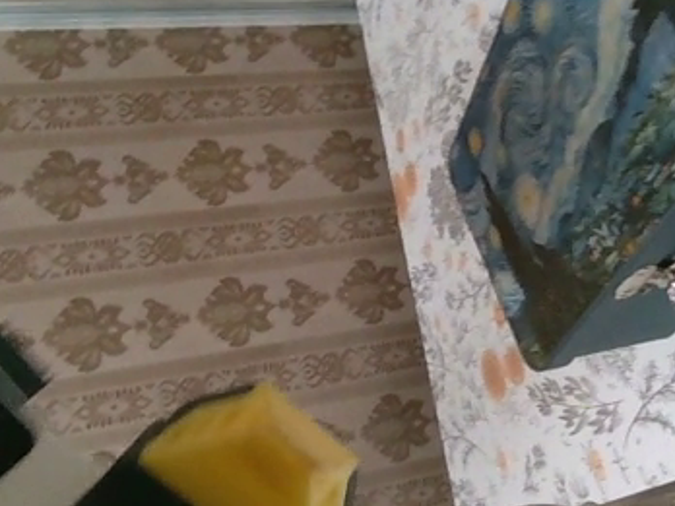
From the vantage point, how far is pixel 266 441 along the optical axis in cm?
17.1

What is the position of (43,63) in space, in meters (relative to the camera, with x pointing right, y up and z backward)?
(-0.276, 0.180, -0.773)

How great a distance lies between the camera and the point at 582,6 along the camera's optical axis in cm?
26.2

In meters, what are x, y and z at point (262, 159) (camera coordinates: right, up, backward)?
(-0.074, 0.095, -0.798)

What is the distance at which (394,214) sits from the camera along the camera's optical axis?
0.813m

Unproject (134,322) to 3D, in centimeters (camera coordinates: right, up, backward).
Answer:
(-18.6, -6.6, -73.7)

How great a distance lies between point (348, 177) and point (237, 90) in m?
0.143

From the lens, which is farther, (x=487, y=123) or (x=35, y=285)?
(x=35, y=285)

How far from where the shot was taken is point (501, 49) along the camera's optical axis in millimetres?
325

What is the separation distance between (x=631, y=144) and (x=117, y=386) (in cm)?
58.4

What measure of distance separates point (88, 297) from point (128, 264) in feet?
0.153

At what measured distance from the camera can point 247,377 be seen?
2.446ft

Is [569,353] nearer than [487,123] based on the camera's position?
Yes

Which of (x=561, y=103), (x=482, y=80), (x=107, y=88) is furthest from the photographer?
(x=107, y=88)

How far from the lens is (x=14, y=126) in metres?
0.755

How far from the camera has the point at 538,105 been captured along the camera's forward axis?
30.1 centimetres

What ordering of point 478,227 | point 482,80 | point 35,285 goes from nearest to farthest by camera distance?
point 482,80, point 478,227, point 35,285

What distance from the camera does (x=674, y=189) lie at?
0.226 m

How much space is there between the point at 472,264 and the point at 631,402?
206 millimetres

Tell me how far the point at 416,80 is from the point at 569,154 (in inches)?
14.59

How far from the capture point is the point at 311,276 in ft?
2.560

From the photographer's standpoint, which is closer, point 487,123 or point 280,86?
point 487,123

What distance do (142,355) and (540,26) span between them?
0.542 metres
